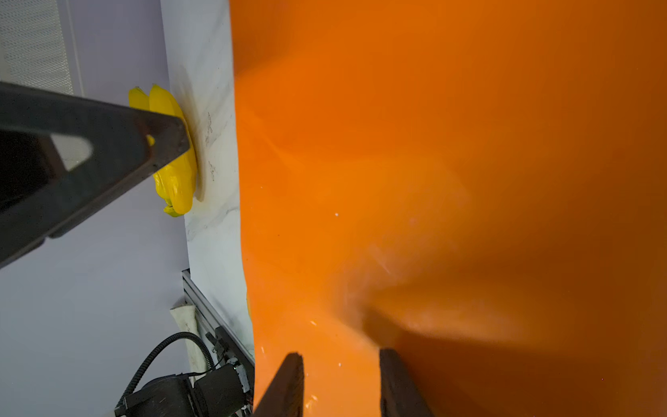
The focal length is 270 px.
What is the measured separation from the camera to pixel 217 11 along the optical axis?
319 millimetres

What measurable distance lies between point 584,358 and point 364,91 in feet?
0.261

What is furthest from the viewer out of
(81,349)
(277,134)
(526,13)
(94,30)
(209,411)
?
(81,349)

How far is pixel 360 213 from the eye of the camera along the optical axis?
0.294 feet

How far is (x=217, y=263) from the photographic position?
0.443 metres

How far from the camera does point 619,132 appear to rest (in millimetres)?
46

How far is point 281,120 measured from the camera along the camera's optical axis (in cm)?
10.5

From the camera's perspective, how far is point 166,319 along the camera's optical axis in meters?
0.617

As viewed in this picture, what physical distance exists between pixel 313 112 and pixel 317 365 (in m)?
0.098

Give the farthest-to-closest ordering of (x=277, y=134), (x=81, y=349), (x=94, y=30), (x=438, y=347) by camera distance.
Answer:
(x=81, y=349) → (x=94, y=30) → (x=277, y=134) → (x=438, y=347)

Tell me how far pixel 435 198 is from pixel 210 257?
0.464 meters

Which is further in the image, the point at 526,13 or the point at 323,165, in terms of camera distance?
the point at 323,165

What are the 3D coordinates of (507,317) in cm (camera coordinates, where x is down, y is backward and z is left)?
(2.5, -6.5, -4.3)

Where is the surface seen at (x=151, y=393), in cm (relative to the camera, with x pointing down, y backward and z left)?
(20.7, -32.5, 21.8)

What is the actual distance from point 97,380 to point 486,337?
77.2cm

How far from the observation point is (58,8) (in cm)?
34.5

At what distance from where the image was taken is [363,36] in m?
0.076

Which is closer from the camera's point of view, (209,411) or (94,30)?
(209,411)

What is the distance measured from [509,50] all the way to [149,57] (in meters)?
0.618

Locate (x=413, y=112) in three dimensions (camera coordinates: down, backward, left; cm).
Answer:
(-2.3, -6.9, -2.1)

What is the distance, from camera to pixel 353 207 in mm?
91

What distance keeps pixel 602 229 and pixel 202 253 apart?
53.3cm

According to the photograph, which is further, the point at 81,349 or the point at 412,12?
the point at 81,349
